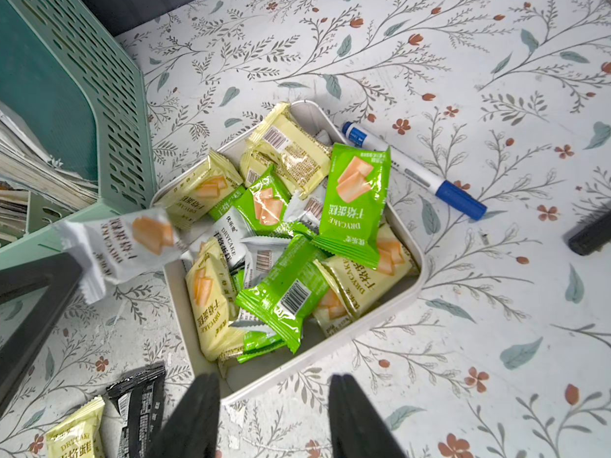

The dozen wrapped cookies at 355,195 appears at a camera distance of 25 cm.
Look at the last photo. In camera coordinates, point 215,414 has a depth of 9 cm.
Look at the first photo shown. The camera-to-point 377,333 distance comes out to 28 cm.
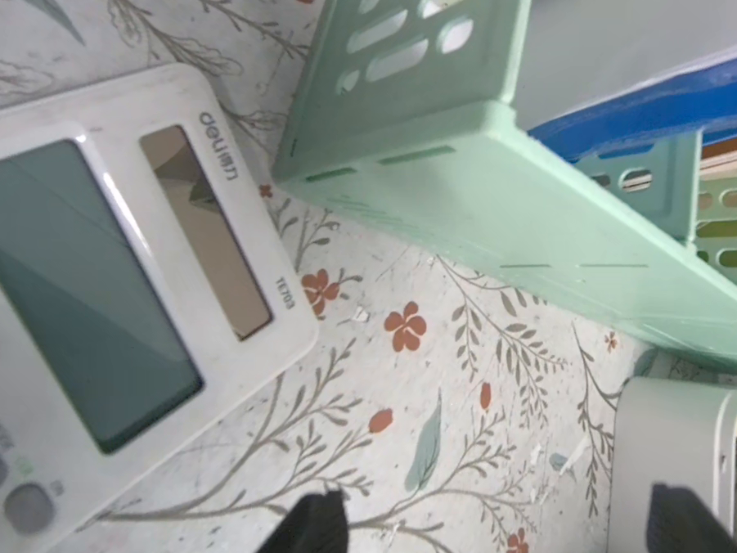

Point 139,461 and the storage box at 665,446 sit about 22 cm from each other.
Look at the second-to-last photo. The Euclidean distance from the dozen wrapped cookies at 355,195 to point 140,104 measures 34 cm.
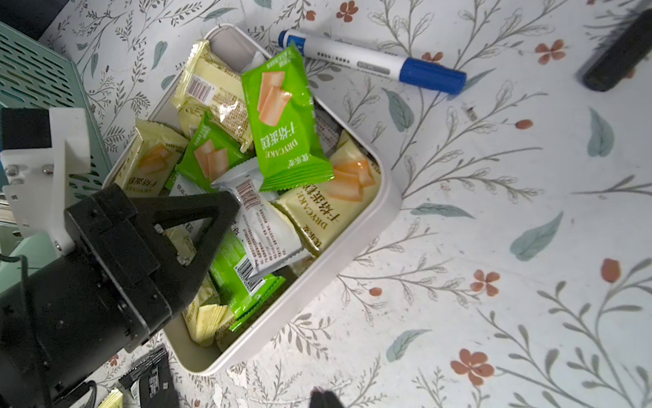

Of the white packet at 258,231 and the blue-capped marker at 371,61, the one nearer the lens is the white packet.
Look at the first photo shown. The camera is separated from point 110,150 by 31 cm.
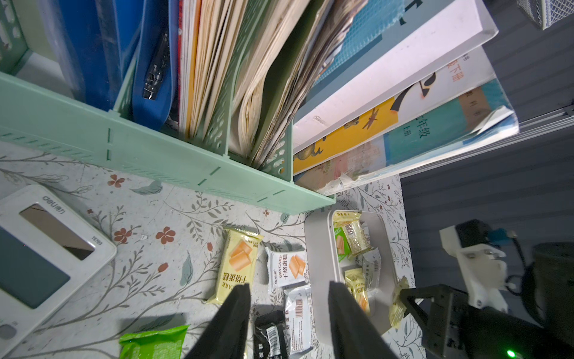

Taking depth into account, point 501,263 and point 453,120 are 18 cm apart.
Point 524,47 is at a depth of 42 cm.
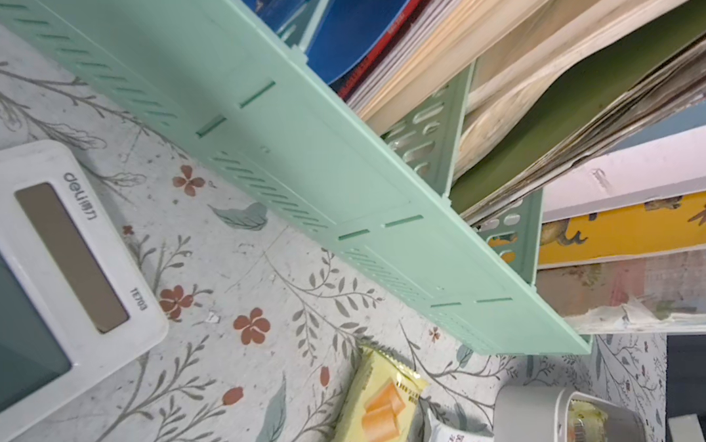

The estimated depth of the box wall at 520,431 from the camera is 30 cm.
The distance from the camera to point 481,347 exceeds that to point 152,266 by 11 cm.
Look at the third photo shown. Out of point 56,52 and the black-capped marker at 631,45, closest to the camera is the black-capped marker at 631,45.
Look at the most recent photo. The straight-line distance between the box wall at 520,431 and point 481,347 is 6 cm.
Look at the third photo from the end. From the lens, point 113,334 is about 15 cm away.
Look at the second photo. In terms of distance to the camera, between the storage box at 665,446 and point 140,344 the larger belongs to the storage box at 665,446.
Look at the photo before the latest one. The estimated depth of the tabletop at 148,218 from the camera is 21 cm.
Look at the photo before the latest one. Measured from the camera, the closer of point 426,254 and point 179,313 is point 179,313.
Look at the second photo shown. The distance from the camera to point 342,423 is 18 cm.
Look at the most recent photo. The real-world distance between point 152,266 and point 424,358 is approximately 17 cm.
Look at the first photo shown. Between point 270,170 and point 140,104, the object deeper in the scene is point 140,104.
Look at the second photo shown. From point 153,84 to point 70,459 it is 8 cm.
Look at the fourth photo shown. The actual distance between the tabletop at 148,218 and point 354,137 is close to 24 cm.
